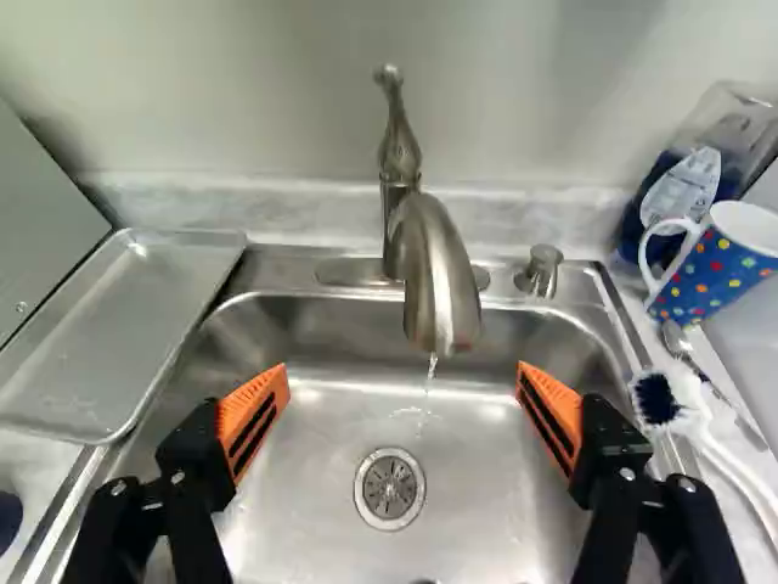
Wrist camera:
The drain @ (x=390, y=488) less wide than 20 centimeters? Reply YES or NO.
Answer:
YES
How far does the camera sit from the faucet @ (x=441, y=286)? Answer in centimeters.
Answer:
17.5 centimeters
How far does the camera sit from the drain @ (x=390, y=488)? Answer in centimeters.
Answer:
46.1 centimeters
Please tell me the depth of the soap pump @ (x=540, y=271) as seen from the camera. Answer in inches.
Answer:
15.7 inches
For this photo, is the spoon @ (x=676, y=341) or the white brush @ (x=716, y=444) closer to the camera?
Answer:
The white brush
